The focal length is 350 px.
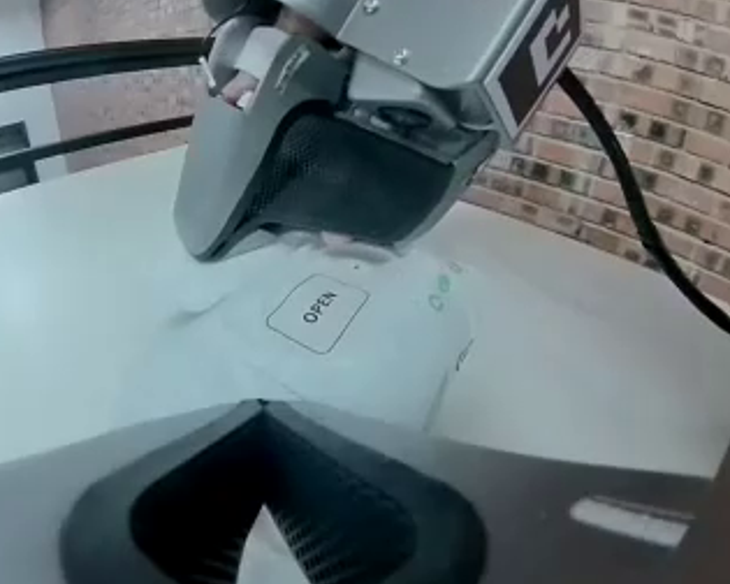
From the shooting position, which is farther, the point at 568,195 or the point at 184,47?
the point at 568,195

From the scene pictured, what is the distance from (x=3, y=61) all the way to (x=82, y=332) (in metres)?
0.748

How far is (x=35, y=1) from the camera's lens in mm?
2565

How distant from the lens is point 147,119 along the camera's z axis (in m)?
2.028

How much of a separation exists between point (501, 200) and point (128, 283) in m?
1.036

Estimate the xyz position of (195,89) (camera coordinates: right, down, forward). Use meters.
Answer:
(-0.897, -1.128, 1.571)

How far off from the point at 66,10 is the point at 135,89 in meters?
2.297

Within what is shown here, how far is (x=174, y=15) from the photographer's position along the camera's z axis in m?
1.384

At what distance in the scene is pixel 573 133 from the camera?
2.779 ft

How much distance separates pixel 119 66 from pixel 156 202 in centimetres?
61.8

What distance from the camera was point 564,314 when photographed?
11.37 inches

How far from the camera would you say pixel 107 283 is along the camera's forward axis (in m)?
0.228

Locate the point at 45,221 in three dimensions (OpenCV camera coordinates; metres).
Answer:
(-0.359, -0.070, 0.286)

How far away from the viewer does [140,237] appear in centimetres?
28.8

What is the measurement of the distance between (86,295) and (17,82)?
70.5 cm

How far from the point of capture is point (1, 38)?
2408 millimetres

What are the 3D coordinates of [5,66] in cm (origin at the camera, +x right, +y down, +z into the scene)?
(-71.2, -45.3, 37.3)

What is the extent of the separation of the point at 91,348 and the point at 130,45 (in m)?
0.858

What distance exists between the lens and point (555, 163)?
0.910 metres
